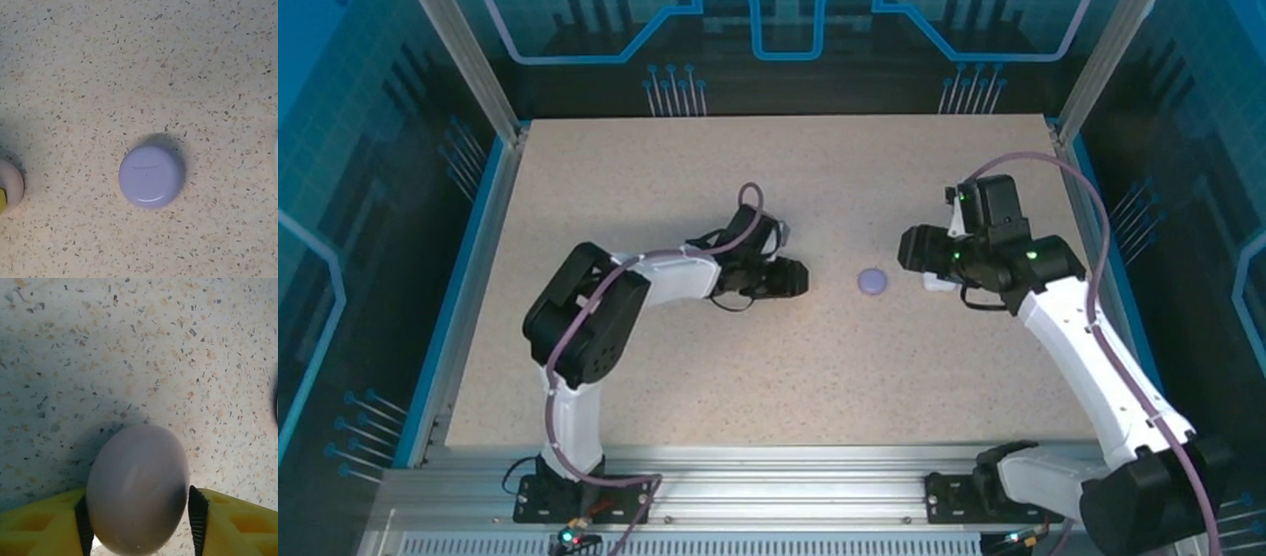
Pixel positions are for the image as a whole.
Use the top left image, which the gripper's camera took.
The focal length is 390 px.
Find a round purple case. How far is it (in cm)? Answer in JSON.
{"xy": [152, 174], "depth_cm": 28.5}
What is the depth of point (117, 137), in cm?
32.0
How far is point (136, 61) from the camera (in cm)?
32.5
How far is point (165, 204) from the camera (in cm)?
28.7
